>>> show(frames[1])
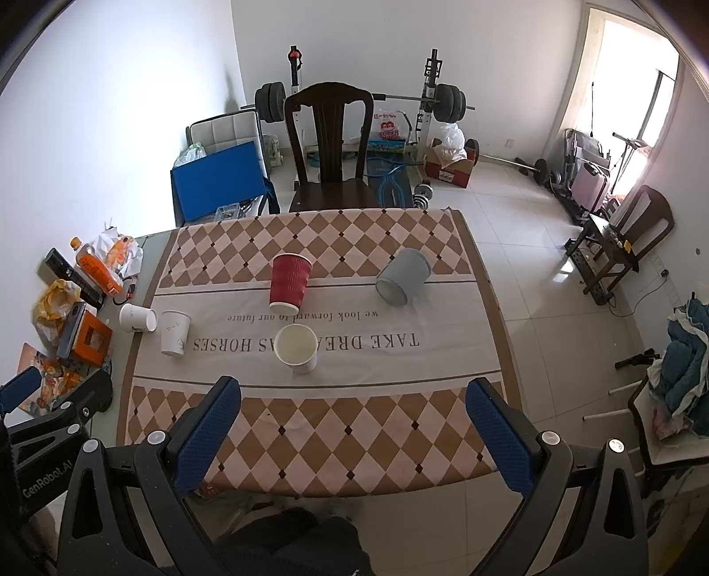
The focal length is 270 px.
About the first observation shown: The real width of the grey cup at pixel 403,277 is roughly 8.2 cm.
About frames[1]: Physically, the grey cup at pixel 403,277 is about 12.8 cm in length.
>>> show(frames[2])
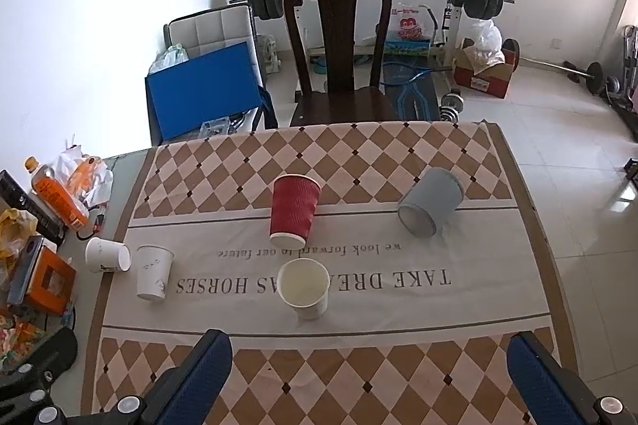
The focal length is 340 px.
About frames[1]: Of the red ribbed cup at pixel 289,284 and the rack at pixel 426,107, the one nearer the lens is the red ribbed cup.
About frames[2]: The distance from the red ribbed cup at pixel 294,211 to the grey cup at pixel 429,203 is 22.3 cm.
